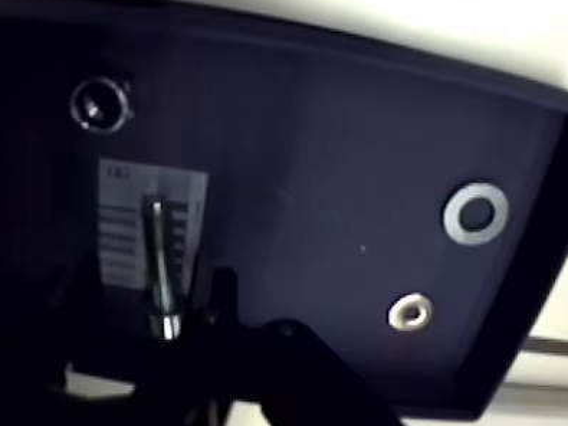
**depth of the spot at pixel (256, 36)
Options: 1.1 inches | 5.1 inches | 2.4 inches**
5.1 inches

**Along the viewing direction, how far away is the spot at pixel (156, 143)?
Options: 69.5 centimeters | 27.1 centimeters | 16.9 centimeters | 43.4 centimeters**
16.9 centimeters

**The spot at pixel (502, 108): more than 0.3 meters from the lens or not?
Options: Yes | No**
No

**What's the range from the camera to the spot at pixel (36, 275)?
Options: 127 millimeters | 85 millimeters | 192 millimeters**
192 millimeters

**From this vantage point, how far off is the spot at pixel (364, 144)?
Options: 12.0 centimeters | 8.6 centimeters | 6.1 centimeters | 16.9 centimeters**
16.9 centimeters

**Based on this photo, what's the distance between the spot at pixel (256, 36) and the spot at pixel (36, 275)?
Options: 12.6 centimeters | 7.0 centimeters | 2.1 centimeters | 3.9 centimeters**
12.6 centimeters

